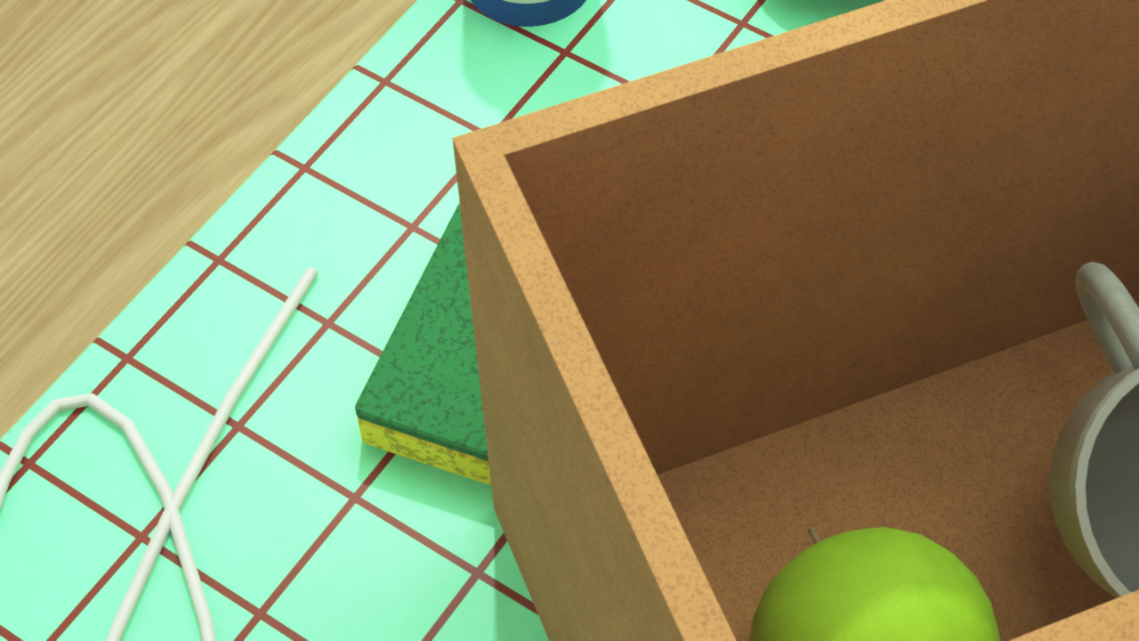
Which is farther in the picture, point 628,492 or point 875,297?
point 875,297

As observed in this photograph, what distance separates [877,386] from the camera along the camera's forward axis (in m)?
0.715

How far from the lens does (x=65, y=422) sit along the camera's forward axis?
0.725m

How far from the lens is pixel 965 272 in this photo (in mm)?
669

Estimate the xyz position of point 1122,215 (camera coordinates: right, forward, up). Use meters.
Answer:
(0.200, 0.680, 0.038)

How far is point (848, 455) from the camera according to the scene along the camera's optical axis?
2.320ft

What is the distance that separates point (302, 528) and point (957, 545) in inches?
9.51

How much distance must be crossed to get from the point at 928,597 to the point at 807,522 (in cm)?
10.8

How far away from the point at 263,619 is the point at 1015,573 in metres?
0.273

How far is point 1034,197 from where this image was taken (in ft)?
2.113

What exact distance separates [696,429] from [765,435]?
38 millimetres

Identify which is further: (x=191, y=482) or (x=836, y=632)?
(x=191, y=482)

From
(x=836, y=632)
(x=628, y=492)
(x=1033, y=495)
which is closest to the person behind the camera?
(x=628, y=492)

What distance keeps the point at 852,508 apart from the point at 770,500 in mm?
31

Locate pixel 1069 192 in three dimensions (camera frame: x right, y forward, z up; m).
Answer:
(0.173, 0.651, 0.044)

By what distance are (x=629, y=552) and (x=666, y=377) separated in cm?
18.8

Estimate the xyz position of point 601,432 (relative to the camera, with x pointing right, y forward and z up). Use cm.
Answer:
(0.8, 46.5, -2.8)

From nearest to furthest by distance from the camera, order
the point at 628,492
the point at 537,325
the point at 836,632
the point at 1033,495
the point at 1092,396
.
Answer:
the point at 628,492 → the point at 537,325 → the point at 836,632 → the point at 1092,396 → the point at 1033,495

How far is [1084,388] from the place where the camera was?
721 mm

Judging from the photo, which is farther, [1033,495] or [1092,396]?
[1033,495]

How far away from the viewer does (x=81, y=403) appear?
72.5cm

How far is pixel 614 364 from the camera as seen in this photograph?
0.627m

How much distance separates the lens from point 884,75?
21.73 inches
